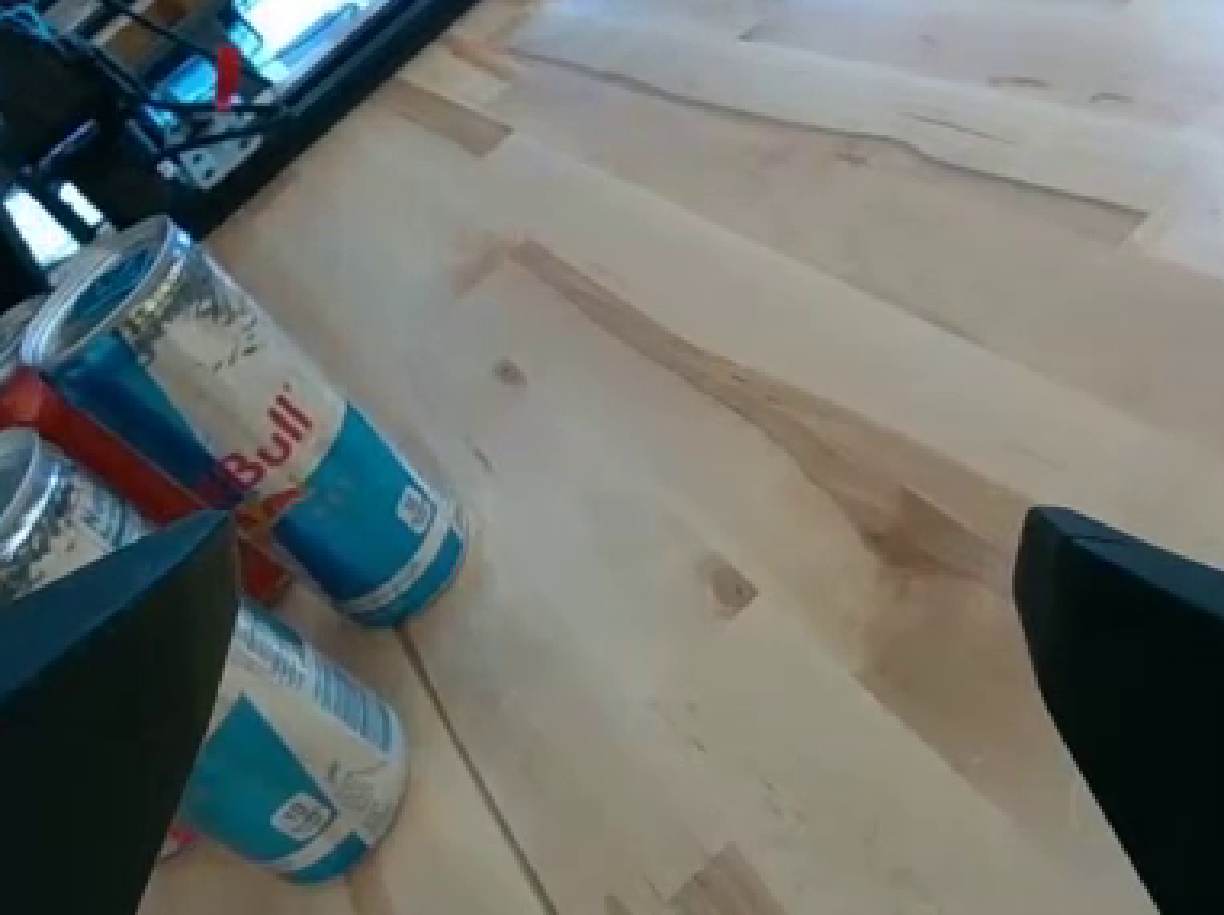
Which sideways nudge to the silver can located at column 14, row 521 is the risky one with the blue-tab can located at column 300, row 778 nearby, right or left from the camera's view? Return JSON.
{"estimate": "right"}
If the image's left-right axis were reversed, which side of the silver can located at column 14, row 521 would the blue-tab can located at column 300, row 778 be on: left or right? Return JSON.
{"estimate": "left"}
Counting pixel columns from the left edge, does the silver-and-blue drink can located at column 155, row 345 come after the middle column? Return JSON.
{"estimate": "no"}
